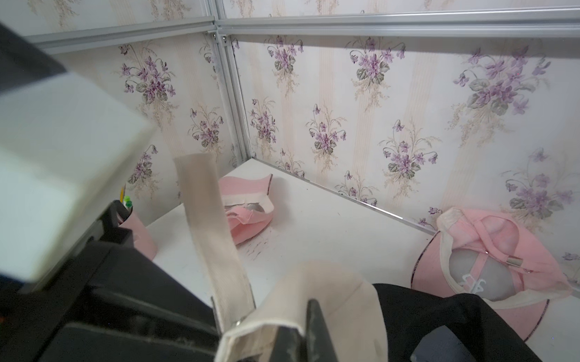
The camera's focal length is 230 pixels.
How far is the point at (388, 128) from me, looking through this camera? approximately 20.5 inches
Please report the distance between the lens and the point at (417, 268). approximately 15.8 inches
Please tell me the depth of the point at (514, 294) as seen from the camera. approximately 15.1 inches
Estimate depth: the point at (464, 53). approximately 15.0 inches
Checking: how far is the point at (539, 275) from my camera right now? approximately 14.9 inches
Hey, which is nearer the camera, the point at (428, 187) or the point at (497, 360)? the point at (497, 360)
Estimate the distance that separates the point at (388, 128) and the point at (514, 294). approximately 14.2 inches
